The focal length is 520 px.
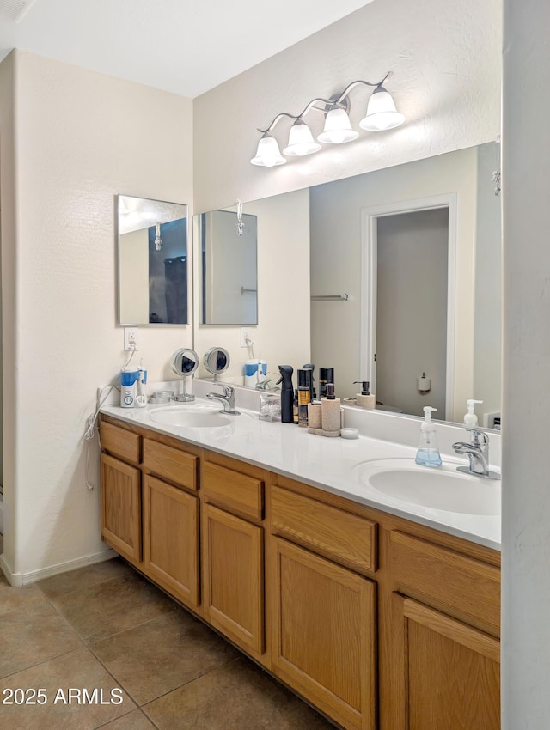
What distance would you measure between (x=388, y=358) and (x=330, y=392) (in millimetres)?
276

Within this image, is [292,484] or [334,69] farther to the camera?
[334,69]

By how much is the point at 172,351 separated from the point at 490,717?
2.30 meters

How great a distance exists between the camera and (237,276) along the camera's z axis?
2768mm

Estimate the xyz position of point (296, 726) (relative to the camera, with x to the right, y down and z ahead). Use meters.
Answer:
(0.07, 1.14, 1.64)

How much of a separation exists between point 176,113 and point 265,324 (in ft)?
4.48

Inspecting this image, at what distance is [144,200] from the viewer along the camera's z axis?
2.83m

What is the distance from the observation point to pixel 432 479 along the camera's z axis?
5.23 feet

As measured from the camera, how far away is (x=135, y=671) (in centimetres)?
191

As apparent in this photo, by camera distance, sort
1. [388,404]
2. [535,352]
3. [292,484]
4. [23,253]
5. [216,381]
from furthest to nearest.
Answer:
[216,381], [23,253], [388,404], [292,484], [535,352]

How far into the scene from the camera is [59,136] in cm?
255

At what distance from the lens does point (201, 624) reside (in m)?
2.21

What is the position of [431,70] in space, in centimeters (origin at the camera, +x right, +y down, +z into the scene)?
(55, -103, 181)

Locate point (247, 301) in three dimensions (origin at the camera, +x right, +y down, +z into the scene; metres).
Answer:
(-0.14, -0.33, 2.72)

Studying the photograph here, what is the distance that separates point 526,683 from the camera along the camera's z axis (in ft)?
1.33

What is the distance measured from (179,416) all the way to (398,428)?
1167mm

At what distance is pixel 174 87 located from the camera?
2.83 meters

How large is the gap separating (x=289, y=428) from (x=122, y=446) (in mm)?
853

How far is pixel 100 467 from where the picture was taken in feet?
8.98

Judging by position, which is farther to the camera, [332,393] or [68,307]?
[68,307]

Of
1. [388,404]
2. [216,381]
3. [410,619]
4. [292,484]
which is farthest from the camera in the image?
[216,381]

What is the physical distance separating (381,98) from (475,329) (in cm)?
91
